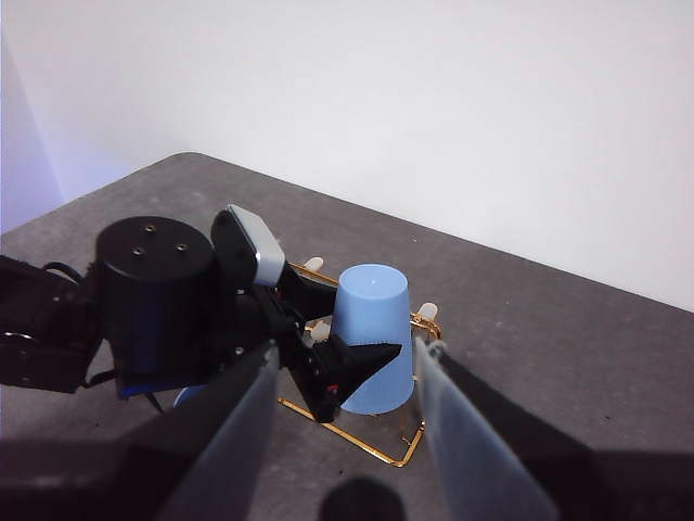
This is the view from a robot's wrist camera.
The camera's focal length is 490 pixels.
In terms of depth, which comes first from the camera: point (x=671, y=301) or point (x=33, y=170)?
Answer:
Point (x=671, y=301).
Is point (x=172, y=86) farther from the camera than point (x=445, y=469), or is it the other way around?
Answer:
Point (x=172, y=86).
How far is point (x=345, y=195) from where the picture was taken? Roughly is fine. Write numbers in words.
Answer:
One hundred two centimetres.
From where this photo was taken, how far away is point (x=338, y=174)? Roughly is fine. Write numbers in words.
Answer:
One hundred centimetres.
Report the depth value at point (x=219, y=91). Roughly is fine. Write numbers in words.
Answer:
One hundred three centimetres.
